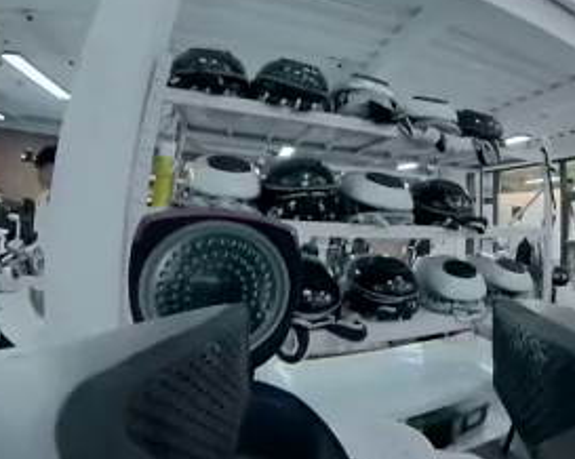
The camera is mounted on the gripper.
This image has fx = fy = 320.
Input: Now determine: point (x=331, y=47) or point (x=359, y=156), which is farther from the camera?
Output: point (x=331, y=47)
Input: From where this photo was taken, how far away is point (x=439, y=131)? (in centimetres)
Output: 120
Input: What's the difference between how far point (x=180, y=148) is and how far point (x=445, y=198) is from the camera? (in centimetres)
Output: 32
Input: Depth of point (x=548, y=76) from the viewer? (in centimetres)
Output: 217
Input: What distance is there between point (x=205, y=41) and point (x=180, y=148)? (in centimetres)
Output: 157
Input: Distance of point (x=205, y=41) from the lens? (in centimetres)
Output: 260
